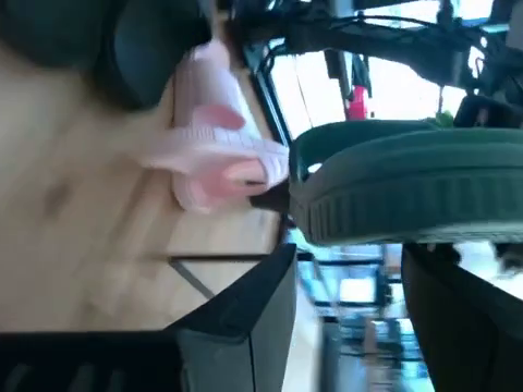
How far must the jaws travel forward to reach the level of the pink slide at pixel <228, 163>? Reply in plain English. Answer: For the fingertips to be even with the pink slide at pixel <228, 163>, the arm must advance 32.1 cm.
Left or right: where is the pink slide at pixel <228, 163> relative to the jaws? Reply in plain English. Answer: With the gripper as reference, the pink slide at pixel <228, 163> sits to the left.
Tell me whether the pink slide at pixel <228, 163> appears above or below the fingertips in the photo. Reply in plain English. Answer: In the photo, the pink slide at pixel <228, 163> is above the fingertips.
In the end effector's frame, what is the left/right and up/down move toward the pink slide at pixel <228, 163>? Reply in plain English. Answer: To line the gripper up with the pink slide at pixel <228, 163> in its own frame, it should move 11.7 cm left and 5.7 cm down.
